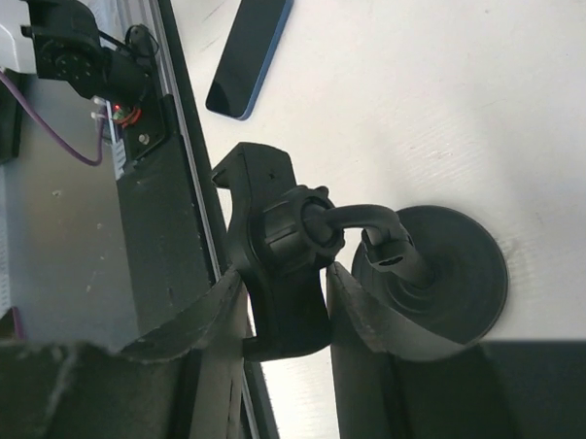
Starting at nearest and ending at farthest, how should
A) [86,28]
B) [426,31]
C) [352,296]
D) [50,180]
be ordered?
[352,296]
[426,31]
[86,28]
[50,180]

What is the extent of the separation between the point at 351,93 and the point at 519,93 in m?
0.139

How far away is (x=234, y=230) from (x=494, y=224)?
0.228 m

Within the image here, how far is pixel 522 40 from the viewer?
0.943ft

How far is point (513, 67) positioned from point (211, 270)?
335 millimetres

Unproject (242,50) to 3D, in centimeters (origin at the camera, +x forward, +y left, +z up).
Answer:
(43.0, 5.7, 19.1)

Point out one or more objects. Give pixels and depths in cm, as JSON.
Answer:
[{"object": "phone stand", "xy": [270, 251], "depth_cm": 11.9}]

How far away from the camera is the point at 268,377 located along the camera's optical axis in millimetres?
357

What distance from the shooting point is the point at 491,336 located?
269 mm

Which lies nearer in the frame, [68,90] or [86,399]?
[86,399]

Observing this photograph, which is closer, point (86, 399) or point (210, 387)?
point (86, 399)

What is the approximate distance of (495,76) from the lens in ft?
0.964

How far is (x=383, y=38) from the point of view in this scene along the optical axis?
0.349 m

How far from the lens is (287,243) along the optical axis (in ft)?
0.382

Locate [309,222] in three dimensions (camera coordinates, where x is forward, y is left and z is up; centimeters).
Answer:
(11.8, -0.5, -0.1)

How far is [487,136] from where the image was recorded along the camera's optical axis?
29.0 cm

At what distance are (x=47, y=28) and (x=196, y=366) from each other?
456 millimetres

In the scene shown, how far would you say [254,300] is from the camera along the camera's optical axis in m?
0.121
